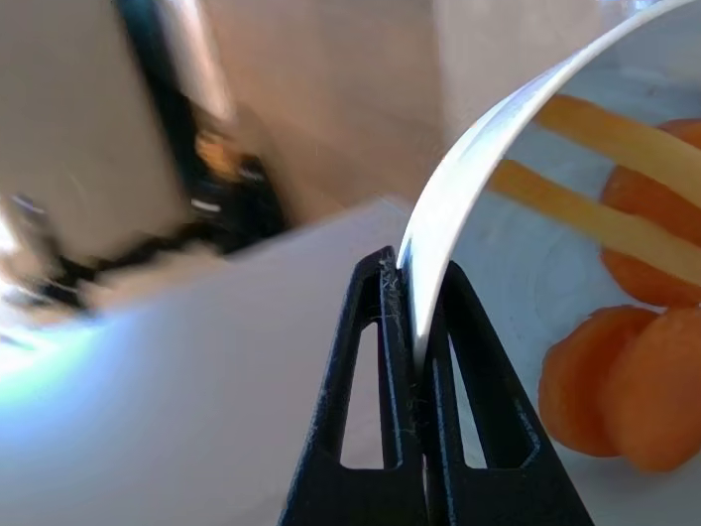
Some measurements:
| viewer distance to pixel column 270, row 462 | 19.0 in |
| distance from camera to pixel column 160, row 14 | 77.5 in |
| far object pixel column 71, row 473 vs pixel column 346, row 135 | pixel column 346, row 135 |
| camera-to-pixel column 306, row 97 distance | 49.4 in |
| depth of pixel column 2, row 379 | 25.2 in |
| sensor-to-pixel column 116, row 520 distance | 18.0 in |
